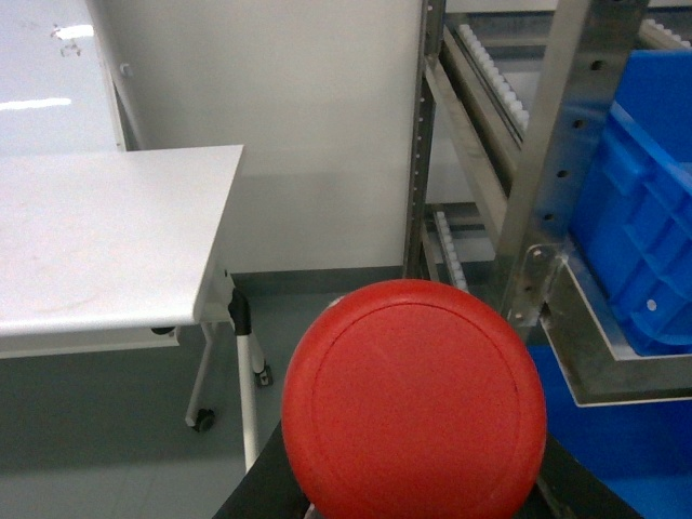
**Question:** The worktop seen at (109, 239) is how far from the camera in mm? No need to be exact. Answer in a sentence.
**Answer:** The distance between the camera and the worktop seen at (109, 239) comes out to 649 mm.

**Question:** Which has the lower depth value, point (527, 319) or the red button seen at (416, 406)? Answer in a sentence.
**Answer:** Between point (527, 319) and the red button seen at (416, 406), the one more in the foreground is the red button seen at (416, 406).

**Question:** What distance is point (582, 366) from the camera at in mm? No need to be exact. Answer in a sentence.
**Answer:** The distance between the camera and point (582, 366) comes out to 463 mm.

